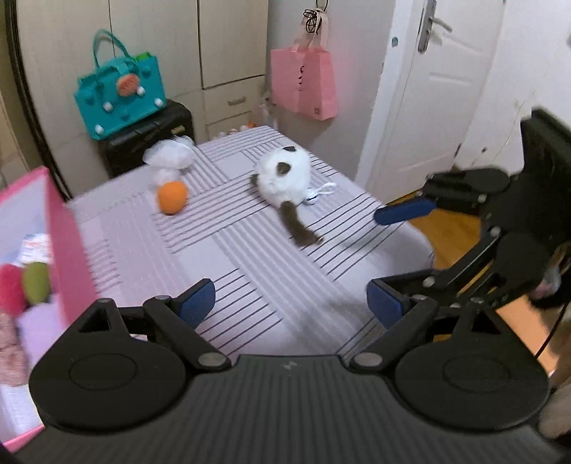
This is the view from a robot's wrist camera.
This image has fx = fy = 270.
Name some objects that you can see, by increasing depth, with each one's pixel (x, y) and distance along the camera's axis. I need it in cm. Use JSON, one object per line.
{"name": "white plush toy", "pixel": [282, 177], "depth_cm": 31.1}
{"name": "orange ball", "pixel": [172, 196], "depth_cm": 31.4}
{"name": "clear plastic bag", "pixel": [168, 158], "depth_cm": 33.4}
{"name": "teal handbag", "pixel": [120, 92], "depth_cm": 63.0}
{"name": "black suitcase", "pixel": [122, 152], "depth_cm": 73.6}
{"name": "white door", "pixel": [168, 30], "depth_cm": 74.3}
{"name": "white door", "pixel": [445, 82], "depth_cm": 90.0}
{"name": "pink paper bag", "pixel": [303, 79], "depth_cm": 91.8}
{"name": "white door", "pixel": [233, 33], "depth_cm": 92.7}
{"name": "clear plastic bag", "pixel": [263, 113], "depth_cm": 122.8}

